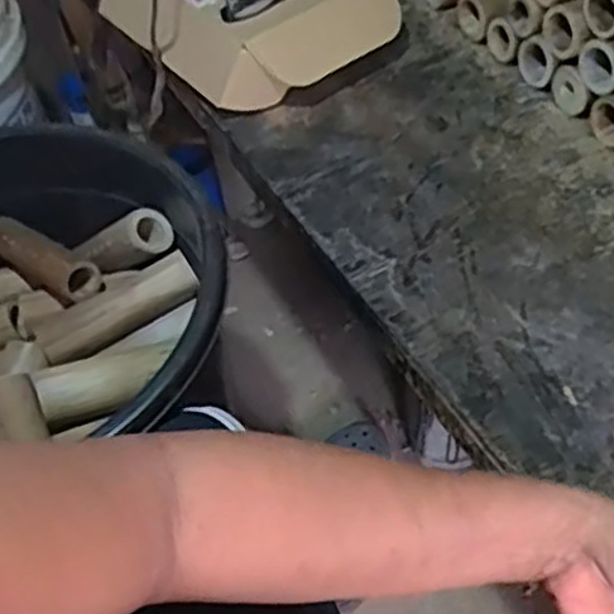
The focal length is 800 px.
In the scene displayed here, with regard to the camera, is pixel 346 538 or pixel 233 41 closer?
pixel 346 538

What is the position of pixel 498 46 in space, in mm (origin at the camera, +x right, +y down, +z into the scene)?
(221, -299, 934)

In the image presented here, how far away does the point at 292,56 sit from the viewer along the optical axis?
0.88m

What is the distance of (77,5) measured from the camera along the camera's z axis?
55.19 inches

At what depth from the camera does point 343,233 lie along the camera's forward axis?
0.79 m

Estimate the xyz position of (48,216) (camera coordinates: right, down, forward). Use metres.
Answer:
(-0.310, -0.108, 0.998)

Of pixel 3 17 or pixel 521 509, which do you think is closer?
pixel 521 509

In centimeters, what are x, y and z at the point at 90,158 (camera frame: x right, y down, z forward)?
(-24.2, -16.5, 93.0)

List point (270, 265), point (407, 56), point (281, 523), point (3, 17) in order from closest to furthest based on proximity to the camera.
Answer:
point (281, 523) < point (407, 56) < point (3, 17) < point (270, 265)

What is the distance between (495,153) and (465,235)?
0.395 feet

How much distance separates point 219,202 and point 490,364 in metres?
0.97

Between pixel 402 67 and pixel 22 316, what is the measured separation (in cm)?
52.7

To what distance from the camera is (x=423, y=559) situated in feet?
1.44

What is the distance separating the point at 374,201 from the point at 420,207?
0.05m

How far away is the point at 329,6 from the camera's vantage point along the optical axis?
89.2 centimetres

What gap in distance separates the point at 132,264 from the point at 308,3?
1.141 ft

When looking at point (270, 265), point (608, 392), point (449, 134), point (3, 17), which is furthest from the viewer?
point (270, 265)

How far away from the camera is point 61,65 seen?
1.57 metres

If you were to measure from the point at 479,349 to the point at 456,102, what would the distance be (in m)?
0.34

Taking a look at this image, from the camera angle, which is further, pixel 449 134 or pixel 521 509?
pixel 449 134

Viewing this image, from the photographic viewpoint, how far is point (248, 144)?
88.9cm

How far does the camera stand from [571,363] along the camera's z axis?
2.199 feet

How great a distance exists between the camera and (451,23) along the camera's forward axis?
988 mm
